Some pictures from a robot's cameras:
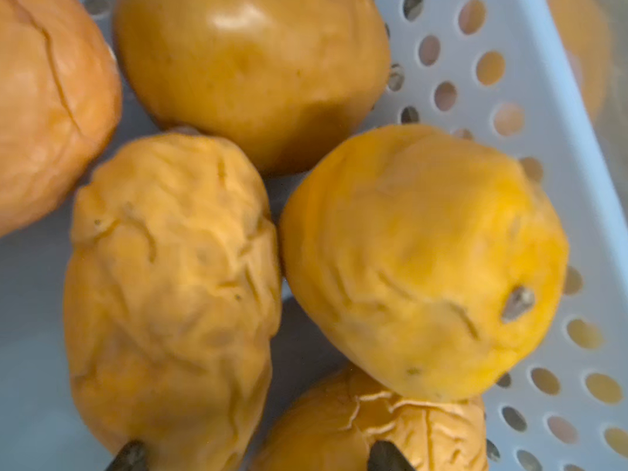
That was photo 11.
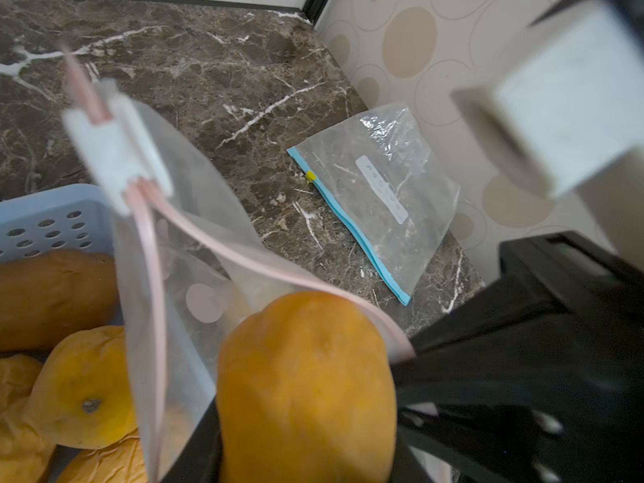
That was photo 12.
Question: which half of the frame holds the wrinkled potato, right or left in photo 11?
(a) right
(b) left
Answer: b

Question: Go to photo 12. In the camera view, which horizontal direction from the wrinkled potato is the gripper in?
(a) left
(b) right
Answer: b

